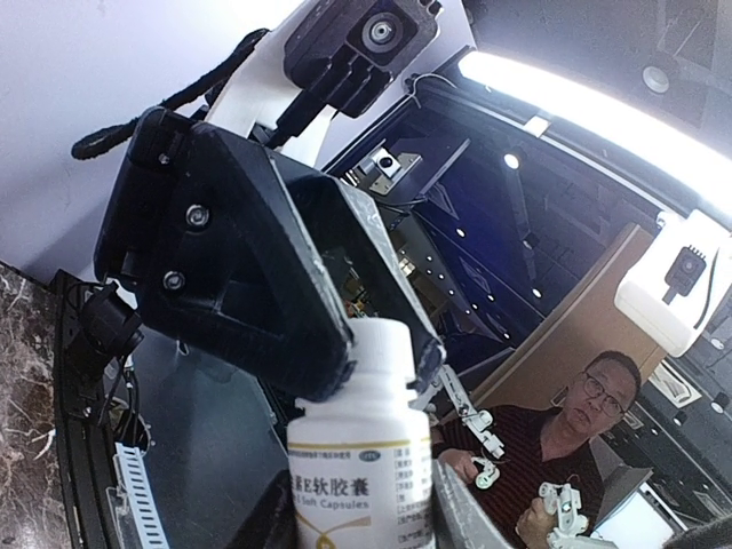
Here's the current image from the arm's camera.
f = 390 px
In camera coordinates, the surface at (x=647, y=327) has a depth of 13.5 inches.
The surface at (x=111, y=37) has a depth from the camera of 16.4 inches.
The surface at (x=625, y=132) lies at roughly 16.0 inches from the camera.
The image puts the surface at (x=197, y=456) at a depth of 21.3 inches.
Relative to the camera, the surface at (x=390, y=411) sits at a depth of 2.9 inches.
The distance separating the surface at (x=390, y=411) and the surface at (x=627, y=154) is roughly 20.5 inches.
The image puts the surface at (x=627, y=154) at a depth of 16.3 inches.
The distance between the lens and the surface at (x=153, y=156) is 4.4 inches.
